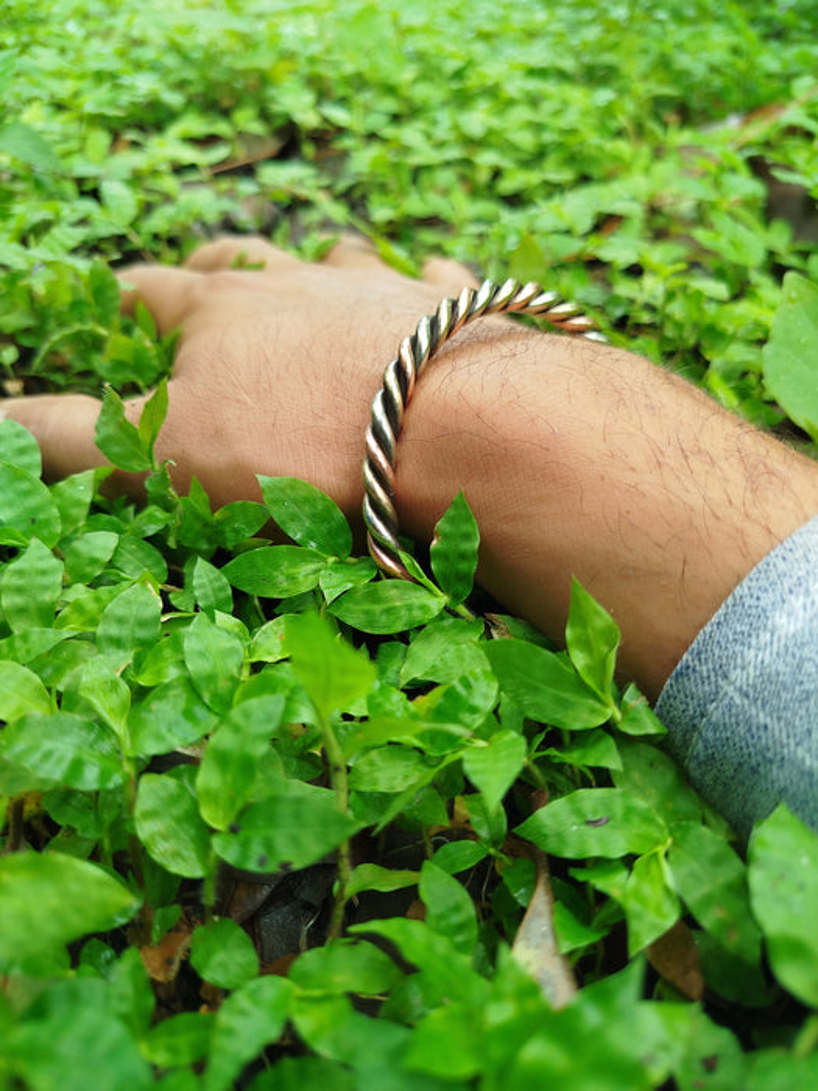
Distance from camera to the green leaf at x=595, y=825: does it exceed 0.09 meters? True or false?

True.

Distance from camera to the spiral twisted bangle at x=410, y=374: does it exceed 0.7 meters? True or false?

False.

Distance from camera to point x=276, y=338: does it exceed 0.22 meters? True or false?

True.

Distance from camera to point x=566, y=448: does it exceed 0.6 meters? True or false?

False.

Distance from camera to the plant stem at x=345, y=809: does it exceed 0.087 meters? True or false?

True.

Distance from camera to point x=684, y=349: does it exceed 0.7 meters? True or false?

False.

